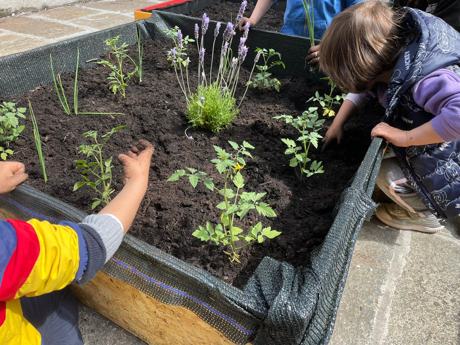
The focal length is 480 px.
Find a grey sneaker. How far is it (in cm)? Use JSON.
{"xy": [406, 219], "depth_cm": 119.1}
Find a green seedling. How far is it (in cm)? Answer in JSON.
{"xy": [96, 167], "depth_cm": 93.7}
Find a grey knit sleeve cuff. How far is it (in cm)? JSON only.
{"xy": [106, 231], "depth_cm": 73.9}
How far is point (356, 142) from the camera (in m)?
1.198
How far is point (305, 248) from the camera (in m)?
0.906
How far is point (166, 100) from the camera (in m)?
1.366
